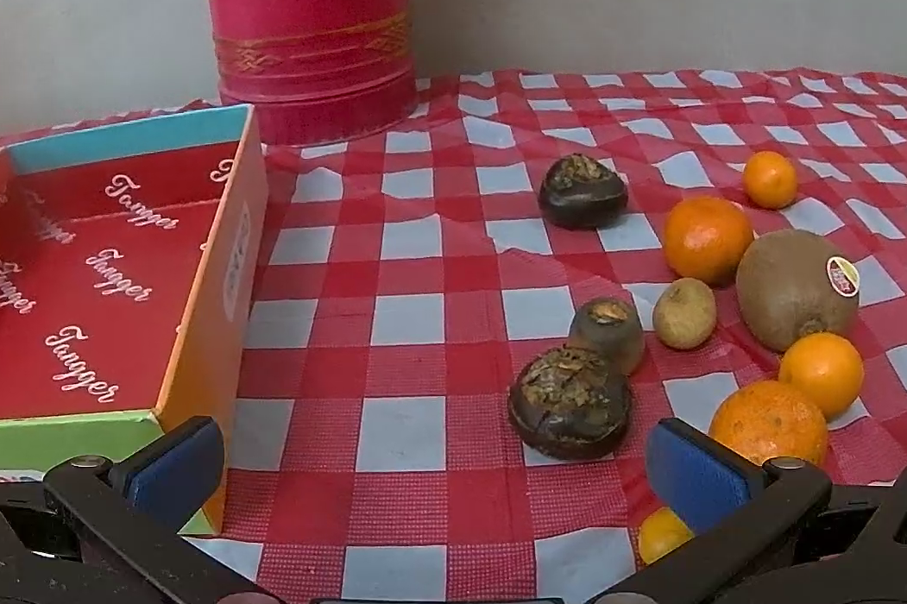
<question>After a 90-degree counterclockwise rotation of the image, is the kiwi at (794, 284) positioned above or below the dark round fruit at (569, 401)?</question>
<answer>Above.</answer>
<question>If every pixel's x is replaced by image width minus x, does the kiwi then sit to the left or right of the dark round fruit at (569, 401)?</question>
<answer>Left.</answer>
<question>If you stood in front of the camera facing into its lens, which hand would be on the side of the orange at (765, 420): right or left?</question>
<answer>Left.</answer>
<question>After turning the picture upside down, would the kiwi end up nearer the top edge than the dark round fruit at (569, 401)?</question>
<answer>No.</answer>
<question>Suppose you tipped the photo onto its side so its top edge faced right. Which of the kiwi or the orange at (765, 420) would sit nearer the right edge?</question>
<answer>The kiwi.</answer>
